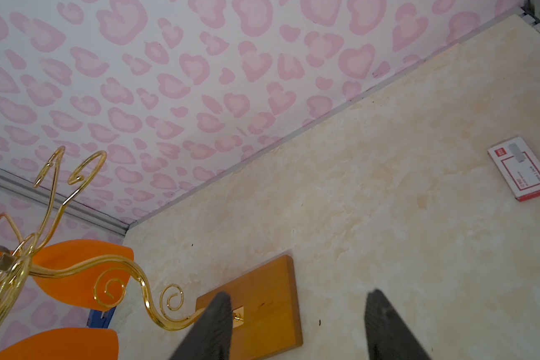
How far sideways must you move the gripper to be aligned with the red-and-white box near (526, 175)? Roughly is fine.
right: 27 cm
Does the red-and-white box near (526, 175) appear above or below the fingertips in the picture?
above
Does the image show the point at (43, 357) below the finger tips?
yes
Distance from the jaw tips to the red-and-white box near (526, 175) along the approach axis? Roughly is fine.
22 cm
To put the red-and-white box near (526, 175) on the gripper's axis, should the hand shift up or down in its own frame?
down
